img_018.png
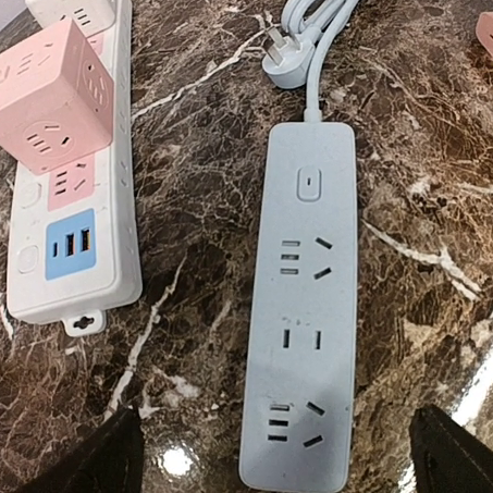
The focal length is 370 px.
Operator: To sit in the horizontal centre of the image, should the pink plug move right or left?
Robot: right
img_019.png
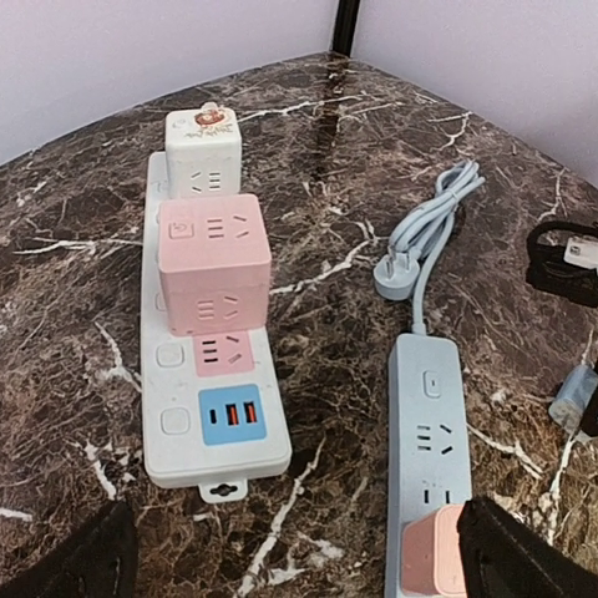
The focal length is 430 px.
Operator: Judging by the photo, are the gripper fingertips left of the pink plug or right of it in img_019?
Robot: left
